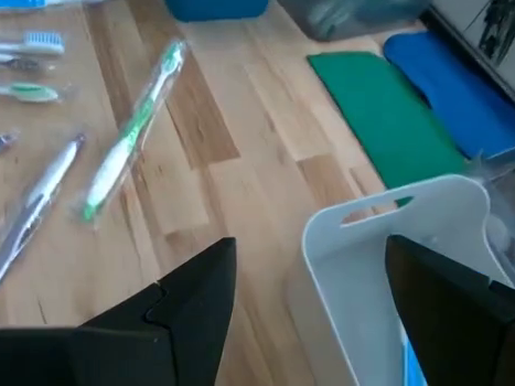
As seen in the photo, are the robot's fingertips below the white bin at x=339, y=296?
no
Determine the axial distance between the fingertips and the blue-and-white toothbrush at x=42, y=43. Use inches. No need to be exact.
9 in
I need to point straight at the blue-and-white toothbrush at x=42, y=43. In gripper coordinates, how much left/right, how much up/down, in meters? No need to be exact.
0.22 m left and 0.06 m up
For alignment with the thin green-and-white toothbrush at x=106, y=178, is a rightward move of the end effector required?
no
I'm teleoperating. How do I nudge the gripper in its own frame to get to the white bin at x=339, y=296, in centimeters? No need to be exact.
3 cm right, 11 cm down and 11 cm forward
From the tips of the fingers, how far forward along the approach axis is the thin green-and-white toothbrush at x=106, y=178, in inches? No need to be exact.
6 in
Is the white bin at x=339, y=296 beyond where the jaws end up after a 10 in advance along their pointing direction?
no
